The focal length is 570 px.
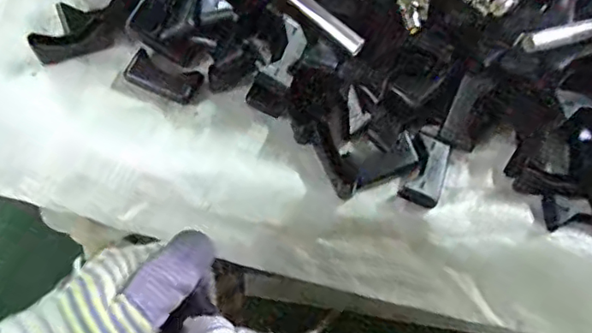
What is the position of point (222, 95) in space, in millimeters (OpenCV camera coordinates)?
(-59, -56, 452)

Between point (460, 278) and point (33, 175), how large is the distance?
336mm

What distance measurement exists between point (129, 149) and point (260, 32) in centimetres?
13.6

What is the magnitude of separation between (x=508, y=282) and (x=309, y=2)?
0.257 m

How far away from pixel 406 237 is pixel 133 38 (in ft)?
0.874

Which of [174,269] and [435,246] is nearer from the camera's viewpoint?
[174,269]

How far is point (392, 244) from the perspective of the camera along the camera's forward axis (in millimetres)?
429

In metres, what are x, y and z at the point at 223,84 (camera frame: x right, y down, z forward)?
(-0.058, -0.065, 0.452)

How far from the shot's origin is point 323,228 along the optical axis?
1.396ft

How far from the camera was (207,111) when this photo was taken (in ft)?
1.475

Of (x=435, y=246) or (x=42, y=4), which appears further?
(x=42, y=4)

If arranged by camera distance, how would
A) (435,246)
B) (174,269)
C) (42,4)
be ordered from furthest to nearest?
(42,4) → (435,246) → (174,269)

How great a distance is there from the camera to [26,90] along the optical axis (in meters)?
0.450

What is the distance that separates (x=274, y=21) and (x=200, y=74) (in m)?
0.071

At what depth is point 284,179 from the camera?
0.433 m

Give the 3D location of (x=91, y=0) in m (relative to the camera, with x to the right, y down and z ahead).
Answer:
(-0.175, -0.141, 0.487)

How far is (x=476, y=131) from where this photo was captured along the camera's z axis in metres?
0.444

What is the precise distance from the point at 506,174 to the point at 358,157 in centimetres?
11.5

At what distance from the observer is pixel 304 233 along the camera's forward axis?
428mm

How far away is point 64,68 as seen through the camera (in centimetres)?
45.5

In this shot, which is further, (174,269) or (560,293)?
(560,293)

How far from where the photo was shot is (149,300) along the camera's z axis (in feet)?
0.922

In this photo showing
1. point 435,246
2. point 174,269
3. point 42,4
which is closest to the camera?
point 174,269
